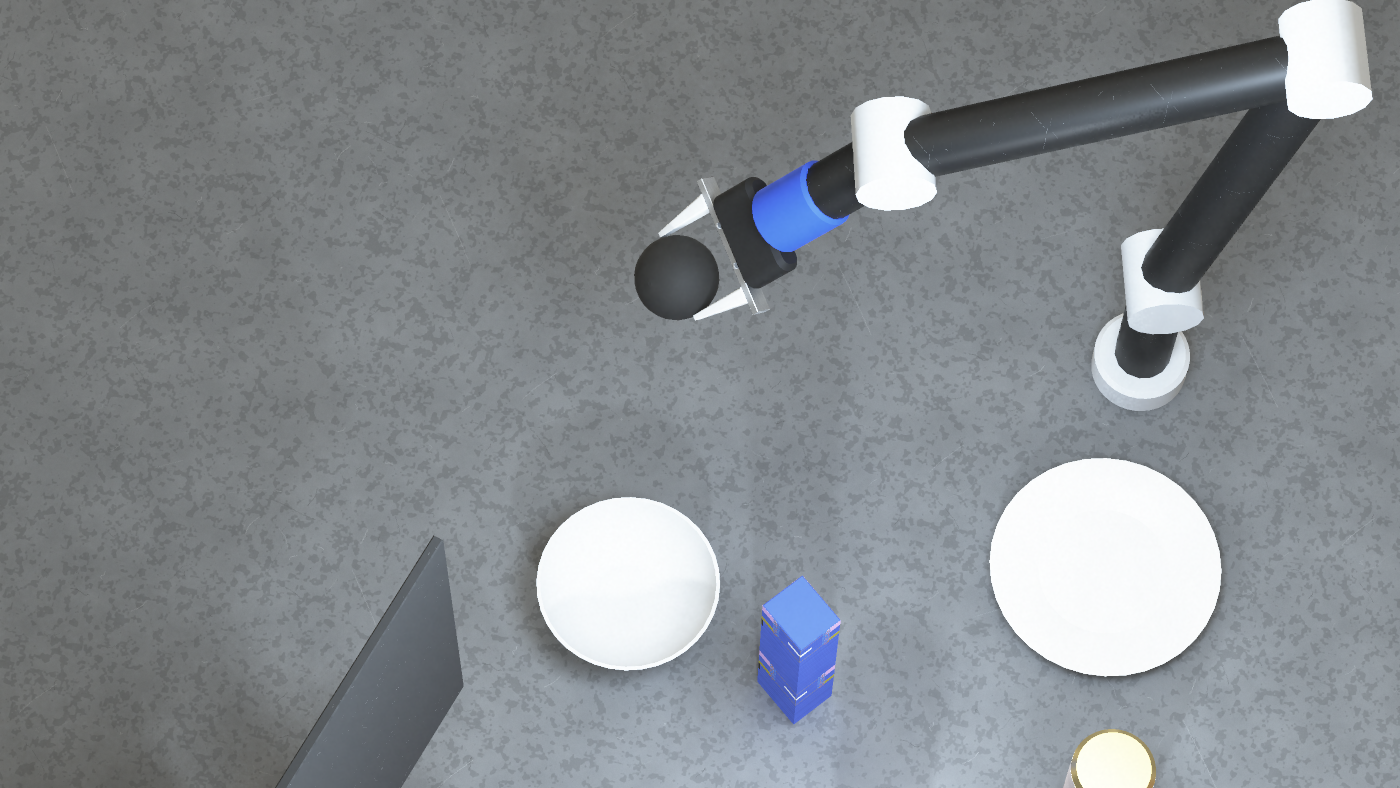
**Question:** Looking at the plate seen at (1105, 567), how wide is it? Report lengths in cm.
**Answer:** 19 cm

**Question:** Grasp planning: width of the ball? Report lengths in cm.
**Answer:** 7 cm

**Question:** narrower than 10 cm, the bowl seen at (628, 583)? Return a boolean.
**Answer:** False

